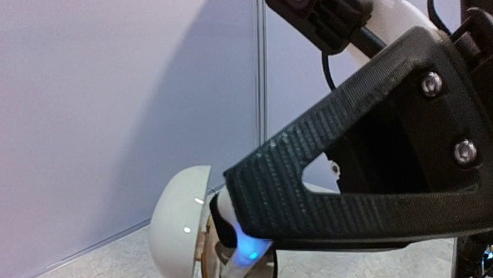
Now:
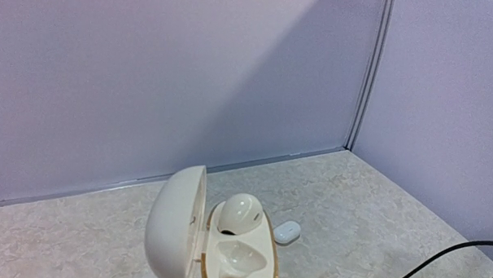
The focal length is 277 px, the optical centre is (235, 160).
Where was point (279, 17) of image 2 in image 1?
[150, 64]
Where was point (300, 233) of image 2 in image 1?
hidden
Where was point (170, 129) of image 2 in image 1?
[76, 203]
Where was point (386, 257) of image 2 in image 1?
[321, 260]
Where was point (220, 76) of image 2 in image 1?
[108, 138]
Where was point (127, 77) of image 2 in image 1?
[20, 164]
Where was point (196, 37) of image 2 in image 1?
[74, 107]
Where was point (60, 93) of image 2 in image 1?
out of view
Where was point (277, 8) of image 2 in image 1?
[147, 56]
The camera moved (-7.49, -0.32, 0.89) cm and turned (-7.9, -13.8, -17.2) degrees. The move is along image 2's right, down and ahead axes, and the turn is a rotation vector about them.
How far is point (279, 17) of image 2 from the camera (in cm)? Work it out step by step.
Match in image 1: (150, 64)
Lens distortion: too large to triangulate
Depth by eye ≈ 61.7 cm
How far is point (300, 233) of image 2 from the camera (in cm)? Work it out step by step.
Match in image 1: hidden, so can't triangulate
Depth by eye ≈ 55.9 cm
